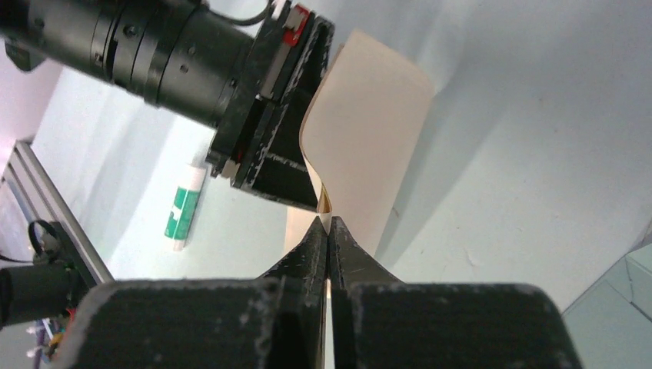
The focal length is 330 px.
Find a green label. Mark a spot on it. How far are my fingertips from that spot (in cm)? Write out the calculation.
Where the fingertips would meet: pixel (327, 224), depth ≈ 14.9 cm
Green label: pixel (184, 209), depth ≈ 30.0 cm
Forward = object depth - fingertip depth = 30.0 - 14.9 = 15.1 cm
Right of the fingertips ≈ -13.1 cm
Down from the fingertips ≈ 0.4 cm
Distance = √(forward² + right² + down²) = √(15.1² + (-13.1)² + 0.4²) = 20.0 cm
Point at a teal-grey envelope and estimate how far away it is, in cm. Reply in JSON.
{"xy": [615, 307], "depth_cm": 15.8}
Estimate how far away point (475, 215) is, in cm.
19.4
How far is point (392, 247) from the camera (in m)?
0.216
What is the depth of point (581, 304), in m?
0.164
